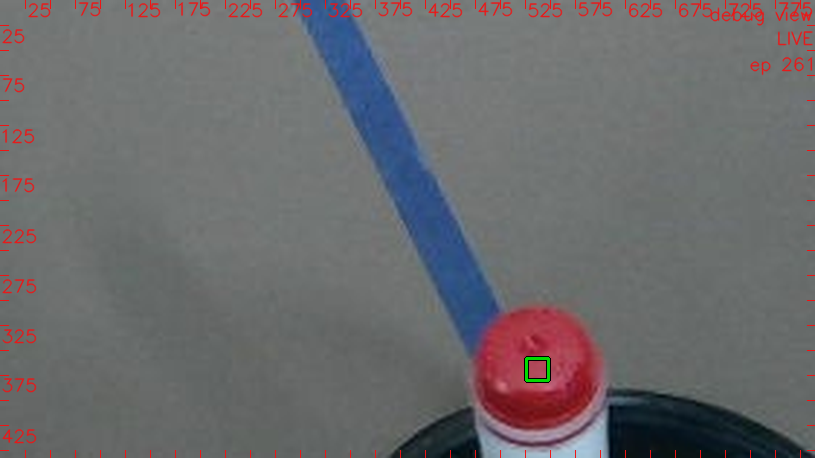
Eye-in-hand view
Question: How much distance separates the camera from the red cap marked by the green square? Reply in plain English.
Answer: The range from the camera to the red cap marked by the green square is 149mm.

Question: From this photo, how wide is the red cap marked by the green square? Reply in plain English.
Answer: The width across the red cap marked by the green square works out to 14mm.

